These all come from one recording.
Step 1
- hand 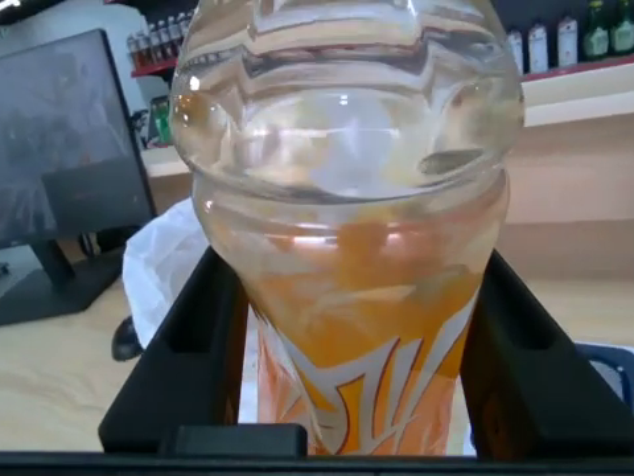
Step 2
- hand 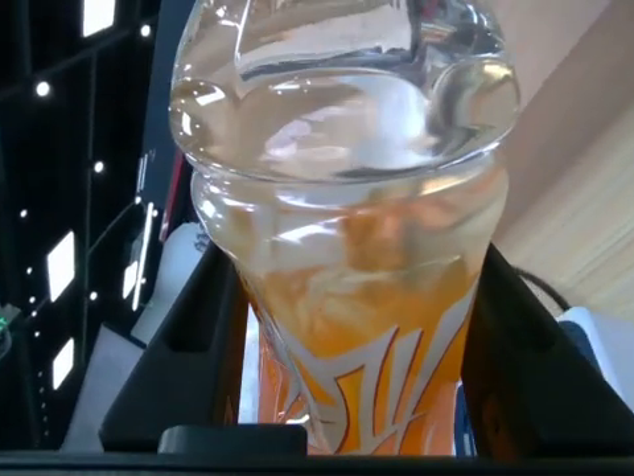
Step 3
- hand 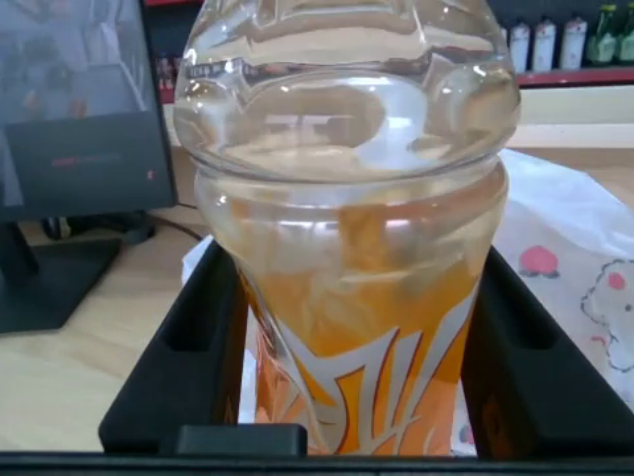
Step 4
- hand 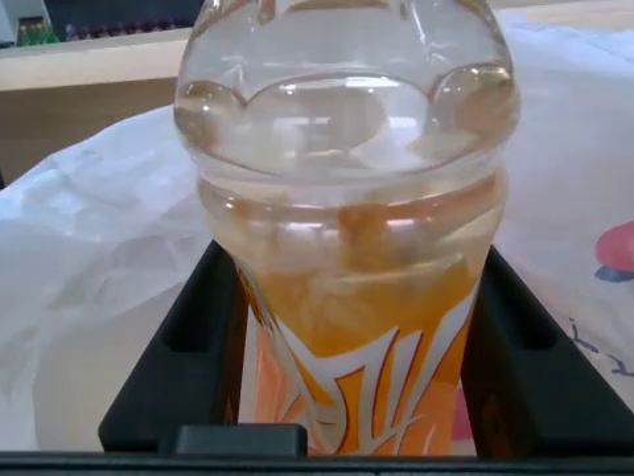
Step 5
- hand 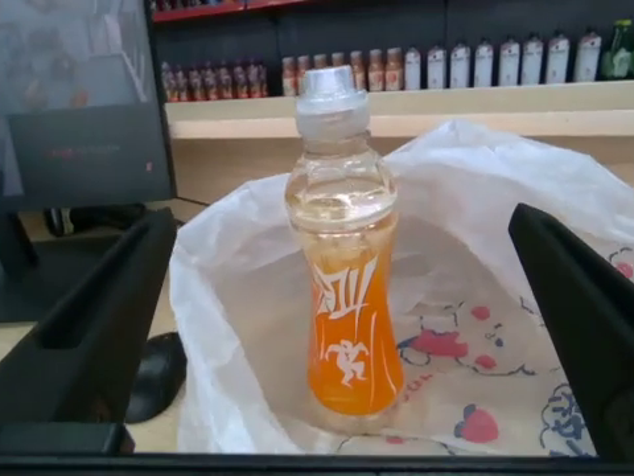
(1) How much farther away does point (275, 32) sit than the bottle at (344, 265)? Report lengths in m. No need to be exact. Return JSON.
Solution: {"result_m": 1.65}
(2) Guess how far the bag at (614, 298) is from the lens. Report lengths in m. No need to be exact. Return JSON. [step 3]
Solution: {"result_m": 0.29}
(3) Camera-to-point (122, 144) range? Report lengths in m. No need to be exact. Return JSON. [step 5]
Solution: {"result_m": 0.45}
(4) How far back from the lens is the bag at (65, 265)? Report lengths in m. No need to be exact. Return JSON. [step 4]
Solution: {"result_m": 0.14}
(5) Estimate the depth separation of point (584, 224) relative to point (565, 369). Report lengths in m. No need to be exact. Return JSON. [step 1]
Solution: {"result_m": 0.46}
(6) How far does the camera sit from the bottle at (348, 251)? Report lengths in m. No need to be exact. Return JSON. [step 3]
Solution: {"result_m": 0.08}
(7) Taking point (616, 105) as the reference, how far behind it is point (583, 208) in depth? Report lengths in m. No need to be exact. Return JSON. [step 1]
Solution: {"result_m": 0.15}
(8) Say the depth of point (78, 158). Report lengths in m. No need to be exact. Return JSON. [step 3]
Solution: {"result_m": 0.45}
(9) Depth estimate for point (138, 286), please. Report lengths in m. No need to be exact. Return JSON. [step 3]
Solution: {"result_m": 0.52}
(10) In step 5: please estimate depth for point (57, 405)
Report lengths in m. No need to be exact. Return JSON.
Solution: {"result_m": 0.06}
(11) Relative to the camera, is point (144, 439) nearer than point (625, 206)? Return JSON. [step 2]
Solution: {"result": true}
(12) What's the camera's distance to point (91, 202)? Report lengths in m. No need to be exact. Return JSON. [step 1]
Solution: {"result_m": 0.67}
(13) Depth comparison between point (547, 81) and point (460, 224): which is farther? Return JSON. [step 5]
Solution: {"result": "point (547, 81)"}
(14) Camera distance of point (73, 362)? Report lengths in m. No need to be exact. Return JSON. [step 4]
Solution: {"result_m": 0.17}
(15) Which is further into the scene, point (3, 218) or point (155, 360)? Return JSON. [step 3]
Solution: {"result": "point (3, 218)"}
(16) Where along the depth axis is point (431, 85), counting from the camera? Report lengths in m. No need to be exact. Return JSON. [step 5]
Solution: {"result_m": 1.70}
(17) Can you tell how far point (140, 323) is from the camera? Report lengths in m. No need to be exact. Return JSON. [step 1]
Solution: {"result_m": 0.41}
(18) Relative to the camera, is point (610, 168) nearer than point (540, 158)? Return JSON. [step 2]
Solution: {"result": true}
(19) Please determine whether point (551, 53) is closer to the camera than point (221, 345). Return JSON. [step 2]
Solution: {"result": false}
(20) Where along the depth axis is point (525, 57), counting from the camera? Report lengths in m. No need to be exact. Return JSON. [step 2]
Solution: {"result_m": 0.40}
